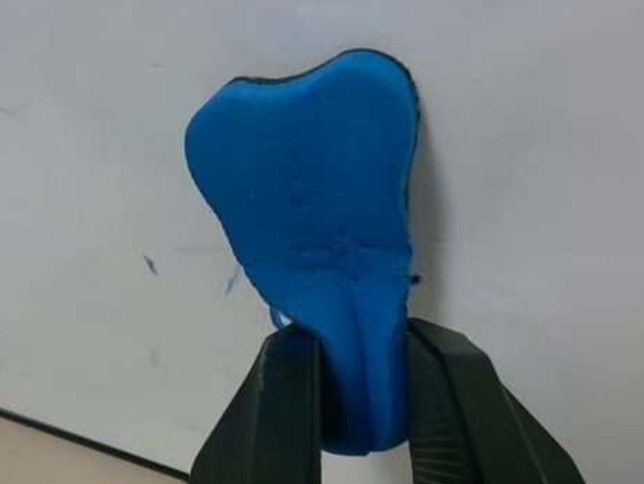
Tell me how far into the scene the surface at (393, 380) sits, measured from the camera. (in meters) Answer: ~0.09 m
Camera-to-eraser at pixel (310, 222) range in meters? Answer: ~0.09 m
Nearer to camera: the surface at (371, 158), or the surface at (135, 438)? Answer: the surface at (371, 158)
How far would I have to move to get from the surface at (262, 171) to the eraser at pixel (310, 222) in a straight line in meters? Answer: ~0.01 m
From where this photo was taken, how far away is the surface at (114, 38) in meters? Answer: ~0.10 m
